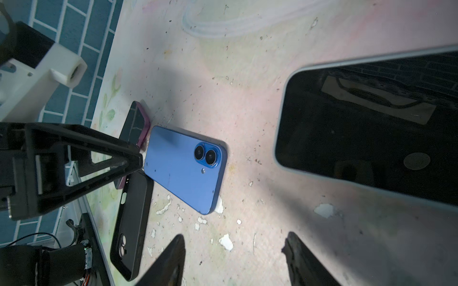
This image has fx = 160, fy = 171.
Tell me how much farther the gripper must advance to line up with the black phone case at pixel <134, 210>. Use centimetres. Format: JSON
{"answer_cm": 12.7}

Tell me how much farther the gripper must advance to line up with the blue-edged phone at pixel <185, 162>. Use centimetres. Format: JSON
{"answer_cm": 10.5}

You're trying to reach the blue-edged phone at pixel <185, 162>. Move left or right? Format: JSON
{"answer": "left"}

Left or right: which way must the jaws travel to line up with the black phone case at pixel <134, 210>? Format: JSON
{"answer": "left"}

